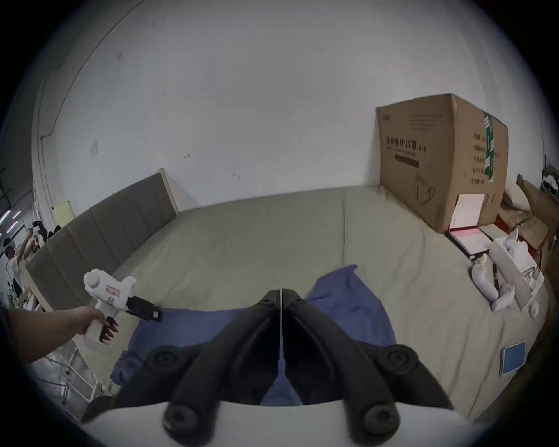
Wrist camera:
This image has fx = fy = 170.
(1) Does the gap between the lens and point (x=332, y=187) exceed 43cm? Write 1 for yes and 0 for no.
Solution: 1
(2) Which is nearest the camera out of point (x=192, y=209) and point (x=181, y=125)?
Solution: point (x=181, y=125)
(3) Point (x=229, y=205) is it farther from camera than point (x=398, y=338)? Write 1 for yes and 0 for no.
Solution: 1
